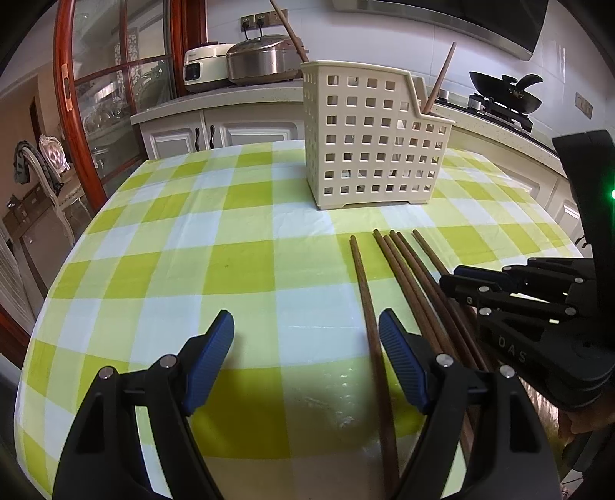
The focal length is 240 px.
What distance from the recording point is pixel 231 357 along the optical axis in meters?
0.134

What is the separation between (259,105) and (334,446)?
699 mm

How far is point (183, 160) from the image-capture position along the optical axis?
1.233 feet

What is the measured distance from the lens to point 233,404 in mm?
112

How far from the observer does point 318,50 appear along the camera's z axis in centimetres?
80.3

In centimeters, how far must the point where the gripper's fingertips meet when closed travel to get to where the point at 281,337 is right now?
2.9

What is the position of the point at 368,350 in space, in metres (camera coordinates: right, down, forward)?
(0.039, 0.061, 0.137)

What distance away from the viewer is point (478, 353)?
0.122 metres

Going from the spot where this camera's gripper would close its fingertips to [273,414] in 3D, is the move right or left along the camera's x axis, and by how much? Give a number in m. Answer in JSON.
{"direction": "left", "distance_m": 0.019}

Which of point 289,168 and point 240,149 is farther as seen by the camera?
point 240,149

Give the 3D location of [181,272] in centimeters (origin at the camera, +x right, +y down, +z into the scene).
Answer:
(-10.9, 1.6, 18.5)

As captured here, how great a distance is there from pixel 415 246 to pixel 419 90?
192 millimetres

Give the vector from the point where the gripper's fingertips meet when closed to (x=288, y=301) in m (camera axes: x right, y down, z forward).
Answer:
(-0.013, 0.000, 0.035)

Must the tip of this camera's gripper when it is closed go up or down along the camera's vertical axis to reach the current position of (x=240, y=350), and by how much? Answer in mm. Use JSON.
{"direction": "down", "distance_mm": 27}

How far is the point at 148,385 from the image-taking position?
54mm

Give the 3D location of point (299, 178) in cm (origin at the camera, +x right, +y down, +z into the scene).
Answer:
(-0.9, -9.7, 29.8)

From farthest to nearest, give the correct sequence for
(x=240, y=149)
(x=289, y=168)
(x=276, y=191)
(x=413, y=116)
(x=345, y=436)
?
(x=240, y=149) → (x=289, y=168) → (x=276, y=191) → (x=413, y=116) → (x=345, y=436)

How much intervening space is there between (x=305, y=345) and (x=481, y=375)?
4.11 inches

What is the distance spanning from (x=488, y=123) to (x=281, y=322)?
61.1cm

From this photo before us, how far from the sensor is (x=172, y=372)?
0.063 meters

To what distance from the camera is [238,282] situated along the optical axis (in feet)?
0.583

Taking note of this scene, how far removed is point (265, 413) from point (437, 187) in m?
0.332

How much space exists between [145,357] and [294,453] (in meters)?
0.117

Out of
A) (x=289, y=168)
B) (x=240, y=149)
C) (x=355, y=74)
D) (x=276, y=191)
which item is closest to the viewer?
(x=355, y=74)

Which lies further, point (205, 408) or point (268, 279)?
point (268, 279)

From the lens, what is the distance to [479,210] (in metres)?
0.255
